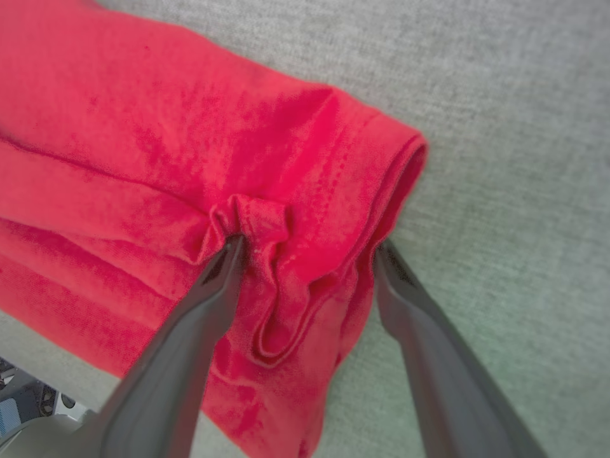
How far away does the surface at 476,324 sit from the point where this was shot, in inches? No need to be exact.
4 in

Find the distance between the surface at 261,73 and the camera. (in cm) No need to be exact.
9 cm

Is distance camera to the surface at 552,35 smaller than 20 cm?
yes

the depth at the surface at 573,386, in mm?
91 mm

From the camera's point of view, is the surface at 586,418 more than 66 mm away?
yes

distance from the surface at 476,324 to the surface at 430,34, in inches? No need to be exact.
3 in

